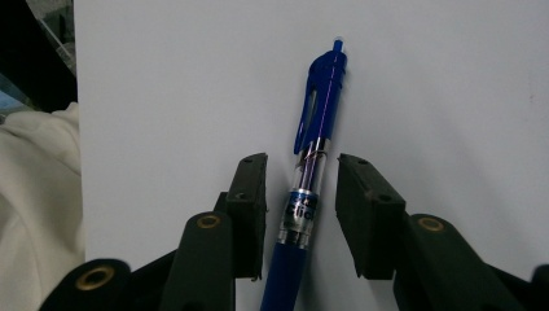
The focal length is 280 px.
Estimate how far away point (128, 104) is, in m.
0.140
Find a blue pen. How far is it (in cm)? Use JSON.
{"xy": [326, 70], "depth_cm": 12.4}
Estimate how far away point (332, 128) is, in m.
0.118
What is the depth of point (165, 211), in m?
0.118
